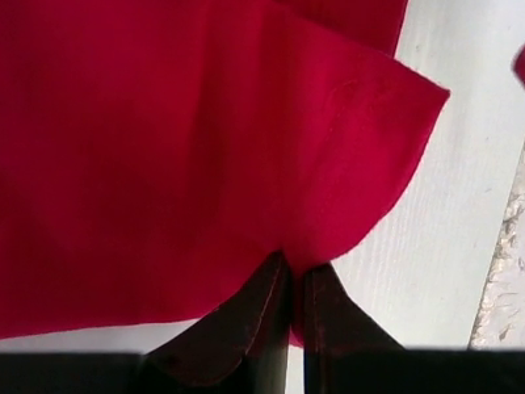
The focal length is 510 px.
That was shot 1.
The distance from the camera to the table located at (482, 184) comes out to 22.2 cm.
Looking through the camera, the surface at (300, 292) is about 14.4 cm away.
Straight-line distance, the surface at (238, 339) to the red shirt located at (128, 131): 7.8 cm.
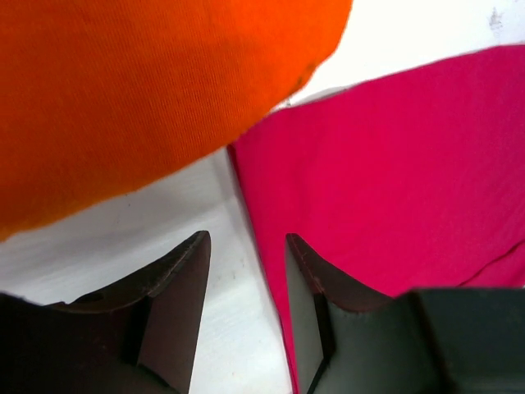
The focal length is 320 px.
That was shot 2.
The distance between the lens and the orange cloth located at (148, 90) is 6.9 cm.
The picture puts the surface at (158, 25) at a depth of 6.4 cm.
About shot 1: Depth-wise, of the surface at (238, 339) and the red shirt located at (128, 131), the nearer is the surface at (238, 339).
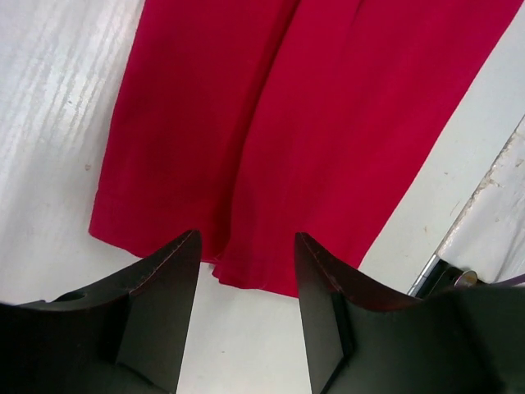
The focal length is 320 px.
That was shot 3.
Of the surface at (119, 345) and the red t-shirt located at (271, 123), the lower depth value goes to the surface at (119, 345).
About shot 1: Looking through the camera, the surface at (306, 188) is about 16.7 cm away.
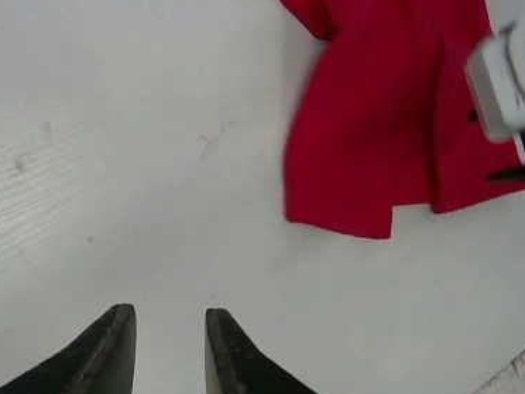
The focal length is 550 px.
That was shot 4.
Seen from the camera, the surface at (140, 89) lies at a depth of 37.1 cm.
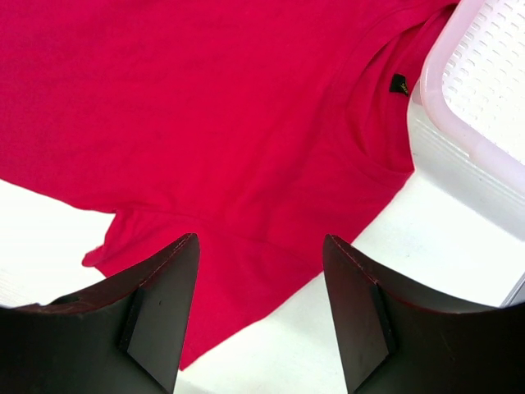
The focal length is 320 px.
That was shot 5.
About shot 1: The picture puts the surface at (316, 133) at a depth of 16.5 cm.
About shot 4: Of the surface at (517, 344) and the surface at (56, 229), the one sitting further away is the surface at (517, 344).
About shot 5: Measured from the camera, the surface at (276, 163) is 30.8 cm away.
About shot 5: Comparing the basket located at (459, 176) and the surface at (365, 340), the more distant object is the basket located at (459, 176).
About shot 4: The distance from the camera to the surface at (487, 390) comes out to 49.1 cm.
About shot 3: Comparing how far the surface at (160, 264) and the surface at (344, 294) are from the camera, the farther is the surface at (160, 264).
